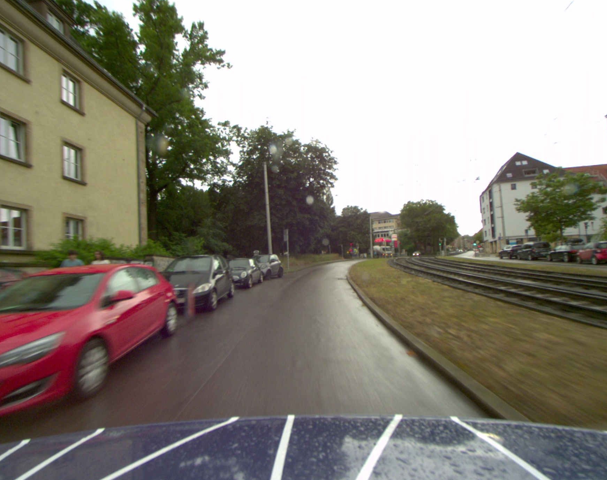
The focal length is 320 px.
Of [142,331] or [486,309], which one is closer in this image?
[142,331]

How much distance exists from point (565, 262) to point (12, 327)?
3517cm

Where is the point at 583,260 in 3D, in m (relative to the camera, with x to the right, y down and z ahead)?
(19.82, 1.50, 23.40)

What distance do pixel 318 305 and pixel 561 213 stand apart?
31887 mm

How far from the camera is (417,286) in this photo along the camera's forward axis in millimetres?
11777

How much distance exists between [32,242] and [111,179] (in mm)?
6494

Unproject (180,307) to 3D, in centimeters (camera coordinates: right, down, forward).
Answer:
(-326, 178, 813)

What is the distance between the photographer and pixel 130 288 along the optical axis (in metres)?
4.98

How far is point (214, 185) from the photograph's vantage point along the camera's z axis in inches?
1553

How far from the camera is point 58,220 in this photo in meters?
15.0

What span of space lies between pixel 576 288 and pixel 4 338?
16.5 m

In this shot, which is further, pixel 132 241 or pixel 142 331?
pixel 132 241

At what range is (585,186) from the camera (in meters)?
30.2

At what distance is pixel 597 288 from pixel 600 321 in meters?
6.57

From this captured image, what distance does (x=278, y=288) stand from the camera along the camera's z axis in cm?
1480

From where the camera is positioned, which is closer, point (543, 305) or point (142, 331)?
point (142, 331)

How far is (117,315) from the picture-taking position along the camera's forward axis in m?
4.23

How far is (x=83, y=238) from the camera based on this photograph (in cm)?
1645

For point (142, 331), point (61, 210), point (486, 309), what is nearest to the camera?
point (142, 331)

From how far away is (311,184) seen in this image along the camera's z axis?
40223 millimetres

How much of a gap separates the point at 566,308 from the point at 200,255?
77.3 feet

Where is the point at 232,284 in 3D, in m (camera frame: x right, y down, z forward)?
(-2.64, 1.64, 11.47)

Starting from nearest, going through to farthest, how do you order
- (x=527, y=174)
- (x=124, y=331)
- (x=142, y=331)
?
(x=124, y=331) → (x=142, y=331) → (x=527, y=174)
